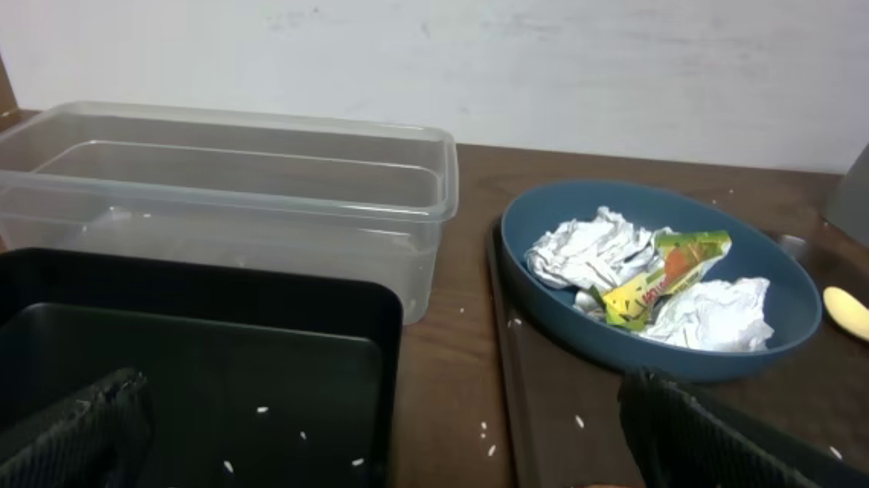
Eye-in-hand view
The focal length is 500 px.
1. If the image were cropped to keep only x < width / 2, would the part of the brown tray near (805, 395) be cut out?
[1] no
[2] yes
[2]
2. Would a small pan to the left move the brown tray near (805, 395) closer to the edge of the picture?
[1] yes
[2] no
[1]
